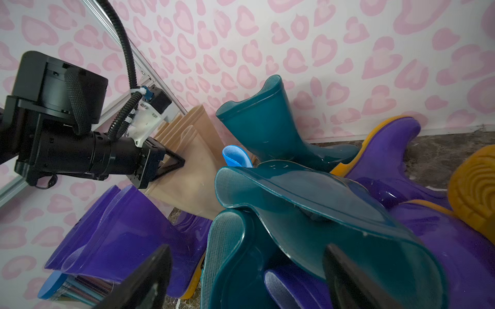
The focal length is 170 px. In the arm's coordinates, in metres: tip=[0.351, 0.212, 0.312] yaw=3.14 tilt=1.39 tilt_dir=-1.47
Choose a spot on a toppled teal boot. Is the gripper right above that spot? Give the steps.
Toppled teal boot: pixel (258, 120)
Going straight down, the gripper lands at: (300, 298)
Gap right in the image ~ -0.015 m
Gap up in the image ~ 0.286 m
Image right, in the arm's axes = (cos(yaw), sin(yaw)) = (cos(3.14), sin(3.14)) = (-1.000, 0.002)
Image up, in the arm's axes = (-sin(yaw), cos(yaw)) = (-0.002, -1.000)
Move = gap right * image right + gap up * image up = -0.015 * (-1.000, 0.002) + 0.286 * (-0.002, -1.000) = (0.014, -0.286) m
Target = tip + move = (0.351, 0.212) + (0.014, -0.286) = (0.365, -0.074) m
Distance to move = sqrt(0.014**2 + (-0.286)**2) = 0.286 m
Lined up (within 0.02 m)? 0.286 >= 0.02, so no
